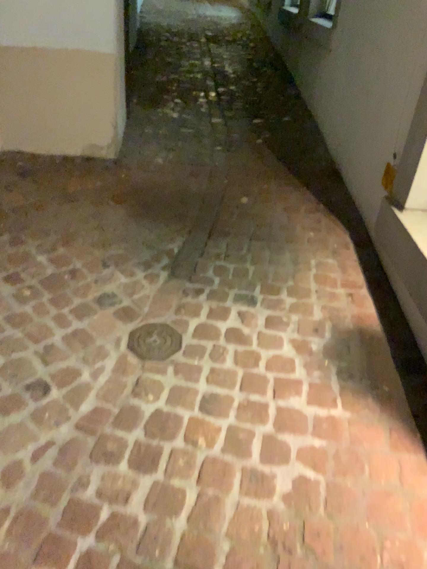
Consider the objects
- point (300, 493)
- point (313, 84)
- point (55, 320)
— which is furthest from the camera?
point (313, 84)

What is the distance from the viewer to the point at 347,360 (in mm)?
1687

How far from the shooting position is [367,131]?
98.9 inches

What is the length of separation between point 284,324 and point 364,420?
1.55 ft

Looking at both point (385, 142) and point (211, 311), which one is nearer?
point (211, 311)

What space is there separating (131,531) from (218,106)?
352 centimetres

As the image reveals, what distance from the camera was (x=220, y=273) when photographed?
208cm

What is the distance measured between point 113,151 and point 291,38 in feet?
8.72

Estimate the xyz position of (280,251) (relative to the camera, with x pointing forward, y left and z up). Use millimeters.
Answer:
(2240, -319, 128)

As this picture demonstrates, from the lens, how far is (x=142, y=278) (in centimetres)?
201

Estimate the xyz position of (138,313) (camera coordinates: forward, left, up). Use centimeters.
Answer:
(182, 29, -13)

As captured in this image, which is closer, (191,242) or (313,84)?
(191,242)

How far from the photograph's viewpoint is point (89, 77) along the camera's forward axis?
8.46ft

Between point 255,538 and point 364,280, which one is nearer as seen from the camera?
point 255,538

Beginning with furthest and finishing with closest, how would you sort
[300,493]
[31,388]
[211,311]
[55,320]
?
[211,311] > [55,320] > [31,388] > [300,493]

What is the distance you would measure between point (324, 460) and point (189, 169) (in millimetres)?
2040

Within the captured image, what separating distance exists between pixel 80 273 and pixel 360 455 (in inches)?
49.5

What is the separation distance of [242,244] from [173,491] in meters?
1.28

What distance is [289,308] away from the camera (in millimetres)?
1895

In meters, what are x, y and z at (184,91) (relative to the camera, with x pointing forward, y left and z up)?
(4.29, 0.25, 1.69)

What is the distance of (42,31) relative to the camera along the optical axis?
7.97ft

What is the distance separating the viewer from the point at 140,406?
147cm

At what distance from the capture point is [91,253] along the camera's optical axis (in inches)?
81.7
